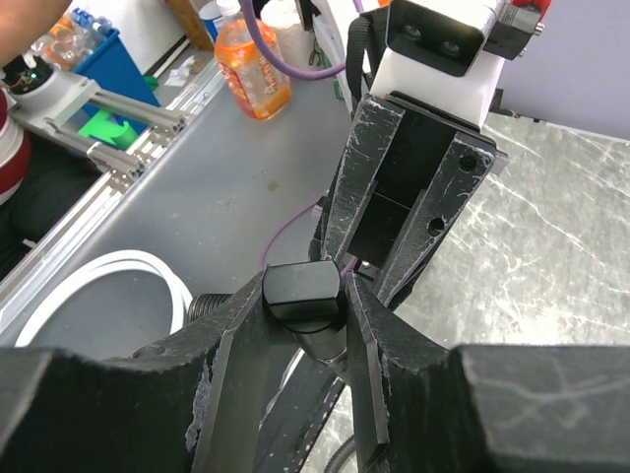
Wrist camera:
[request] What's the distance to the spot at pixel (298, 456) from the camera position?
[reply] 0.428 m
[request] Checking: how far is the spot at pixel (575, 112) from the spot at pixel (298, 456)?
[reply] 0.630 m
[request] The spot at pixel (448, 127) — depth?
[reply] 0.184 m
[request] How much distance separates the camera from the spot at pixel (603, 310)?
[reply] 0.445 m
